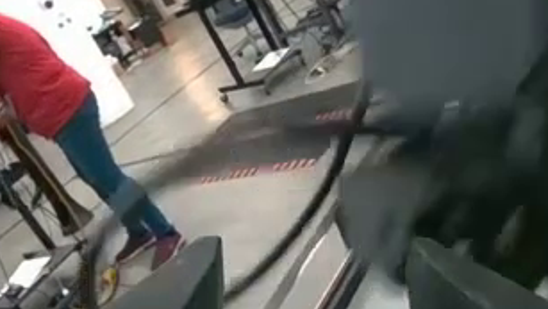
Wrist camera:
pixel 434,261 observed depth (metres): 0.1
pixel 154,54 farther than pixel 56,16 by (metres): 0.8
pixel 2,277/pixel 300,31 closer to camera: pixel 2,277
